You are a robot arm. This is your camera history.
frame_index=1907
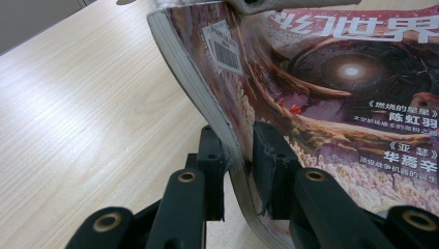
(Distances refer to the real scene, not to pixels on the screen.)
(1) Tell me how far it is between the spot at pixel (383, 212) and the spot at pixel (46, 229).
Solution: around 21.4 cm
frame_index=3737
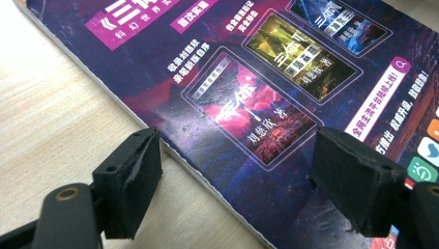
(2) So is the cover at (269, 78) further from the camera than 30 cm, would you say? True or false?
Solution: false
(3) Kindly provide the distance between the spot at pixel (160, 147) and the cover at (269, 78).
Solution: around 6.6 cm
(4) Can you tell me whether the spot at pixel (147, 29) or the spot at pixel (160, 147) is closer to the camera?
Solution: the spot at pixel (160, 147)
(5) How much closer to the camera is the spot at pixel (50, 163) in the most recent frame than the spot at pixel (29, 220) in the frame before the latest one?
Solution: 6.8 cm
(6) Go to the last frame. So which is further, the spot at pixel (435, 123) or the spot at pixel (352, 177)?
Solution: the spot at pixel (435, 123)
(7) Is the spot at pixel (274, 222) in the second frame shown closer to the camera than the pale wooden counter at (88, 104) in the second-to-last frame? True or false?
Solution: true
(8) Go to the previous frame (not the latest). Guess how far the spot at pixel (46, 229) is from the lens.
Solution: around 16.2 cm
